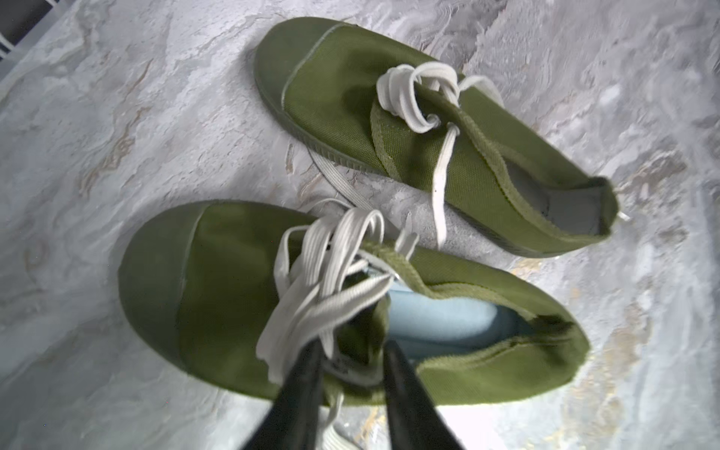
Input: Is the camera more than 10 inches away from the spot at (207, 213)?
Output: Nope
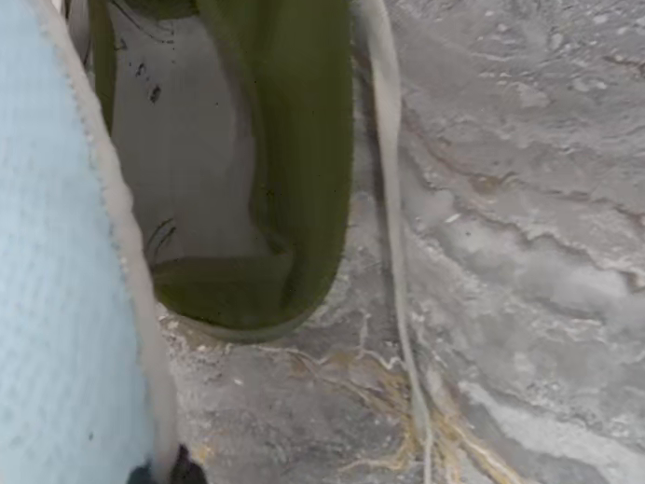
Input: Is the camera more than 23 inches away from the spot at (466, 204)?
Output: Nope
